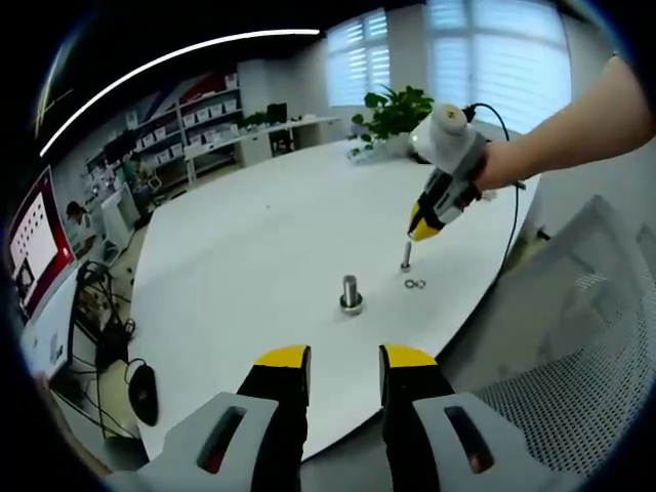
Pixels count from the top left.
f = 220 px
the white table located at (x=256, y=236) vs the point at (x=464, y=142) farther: white table located at (x=256, y=236)
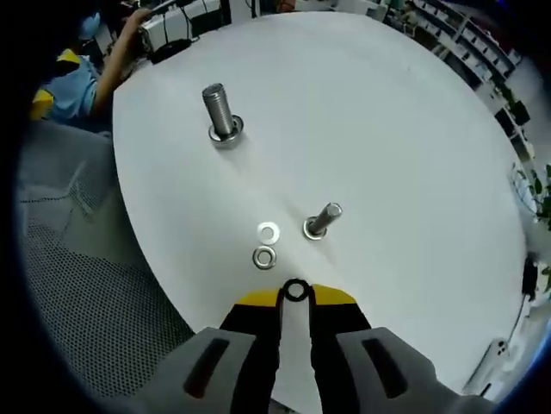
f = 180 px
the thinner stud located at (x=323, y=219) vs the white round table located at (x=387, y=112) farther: white round table
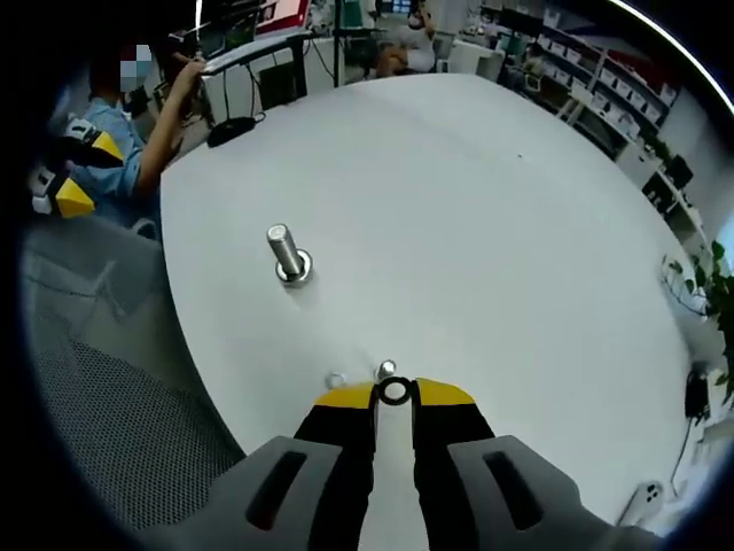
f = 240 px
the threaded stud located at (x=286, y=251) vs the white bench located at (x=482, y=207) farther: white bench
